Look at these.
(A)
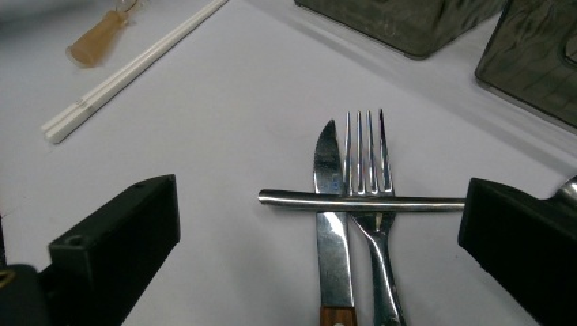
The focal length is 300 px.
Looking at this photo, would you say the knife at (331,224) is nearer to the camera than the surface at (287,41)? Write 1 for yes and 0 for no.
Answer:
1
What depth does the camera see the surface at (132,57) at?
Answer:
25.7 cm
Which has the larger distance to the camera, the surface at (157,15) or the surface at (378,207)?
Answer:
The surface at (157,15)
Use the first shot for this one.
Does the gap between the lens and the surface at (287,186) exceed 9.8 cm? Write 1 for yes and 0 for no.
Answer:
1
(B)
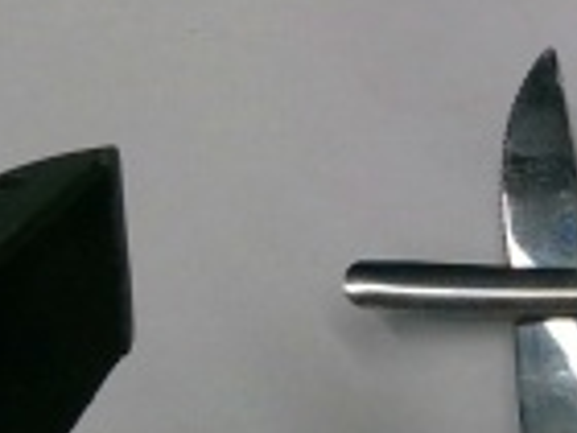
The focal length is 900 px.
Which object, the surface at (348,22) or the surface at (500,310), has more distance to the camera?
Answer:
The surface at (348,22)
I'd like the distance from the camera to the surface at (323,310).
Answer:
16.1 cm
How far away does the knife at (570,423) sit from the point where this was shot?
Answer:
13.4 cm
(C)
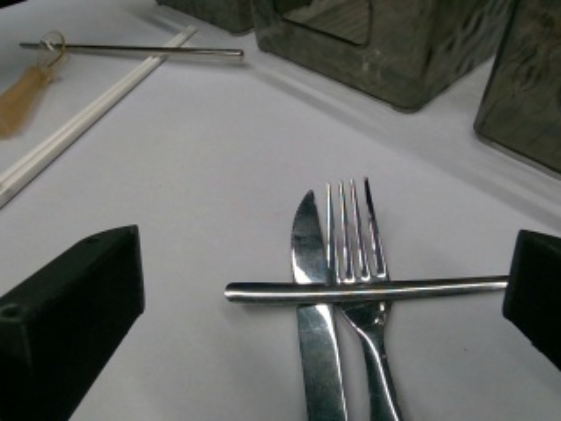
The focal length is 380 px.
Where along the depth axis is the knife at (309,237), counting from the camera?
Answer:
17.1 cm
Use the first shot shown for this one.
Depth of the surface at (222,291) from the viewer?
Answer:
12.5 cm
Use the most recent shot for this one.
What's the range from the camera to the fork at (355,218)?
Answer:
17.3 cm
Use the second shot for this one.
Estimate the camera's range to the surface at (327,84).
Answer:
19.2 cm
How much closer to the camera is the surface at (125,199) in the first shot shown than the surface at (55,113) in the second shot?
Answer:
13.6 cm
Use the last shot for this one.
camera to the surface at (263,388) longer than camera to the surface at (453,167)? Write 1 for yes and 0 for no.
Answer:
0
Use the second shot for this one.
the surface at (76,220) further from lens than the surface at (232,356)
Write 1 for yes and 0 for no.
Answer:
0
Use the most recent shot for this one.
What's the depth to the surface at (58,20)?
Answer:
40.6 cm
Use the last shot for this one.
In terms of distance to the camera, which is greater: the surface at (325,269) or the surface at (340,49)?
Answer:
The surface at (340,49)
